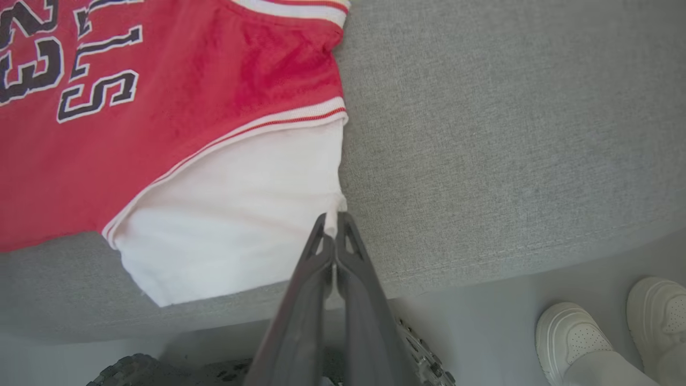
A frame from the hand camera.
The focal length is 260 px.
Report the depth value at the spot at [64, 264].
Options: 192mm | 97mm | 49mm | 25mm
192mm
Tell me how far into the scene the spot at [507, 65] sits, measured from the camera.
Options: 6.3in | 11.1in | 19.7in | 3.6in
6.3in
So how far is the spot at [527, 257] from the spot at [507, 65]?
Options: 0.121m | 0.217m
0.121m
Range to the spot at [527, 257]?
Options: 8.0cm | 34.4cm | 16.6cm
16.6cm
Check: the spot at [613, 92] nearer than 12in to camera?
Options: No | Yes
Yes
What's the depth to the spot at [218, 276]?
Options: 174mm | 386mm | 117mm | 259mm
174mm
